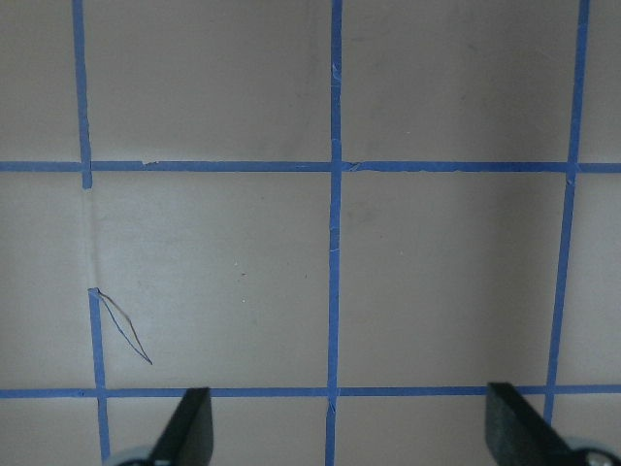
Of the point at (179,242) and the point at (541,448), the shallower in depth is the point at (541,448).
The camera is separated from the point at (192,286) by 46.5 cm.
The real-world distance between the point at (124,30) and the point at (545,112) is approximately 41.5 cm.
Between the point at (124,30) and the point at (349,427), the greater distance from the camera belongs to the point at (349,427).
From the viewpoint of this photo, the point at (545,112) is 44.6 cm away.
The distance between the lens and the point at (241,232) is 45.8 cm.
The actual distance between the point at (241,232) and the point at (179,242) is close to 6.4 cm.
